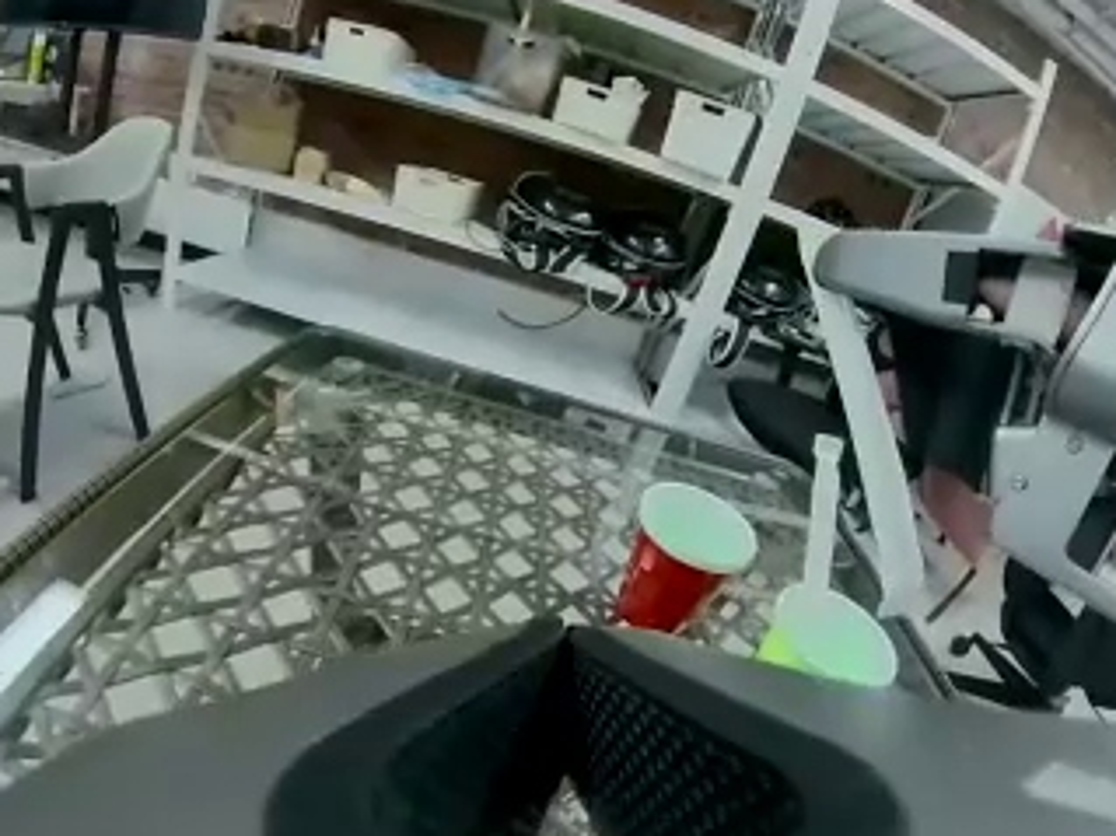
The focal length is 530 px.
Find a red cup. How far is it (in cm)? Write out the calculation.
Position in the image: (694, 543)
Opposite edges: (635, 550), (734, 574)
Size in the image = sqrt((734 - 635)^2 + (574 - 550)^2) = 102 px
Physical size: about 5.8 cm
Distance = focal length * physical size / size in the image = 530 * 5.8 / 102 = 30.1 cm
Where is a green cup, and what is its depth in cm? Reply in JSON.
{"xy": [820, 634], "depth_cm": 24.4}
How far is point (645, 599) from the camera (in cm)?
30.3
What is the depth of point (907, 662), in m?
0.358
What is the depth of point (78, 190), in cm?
102.0
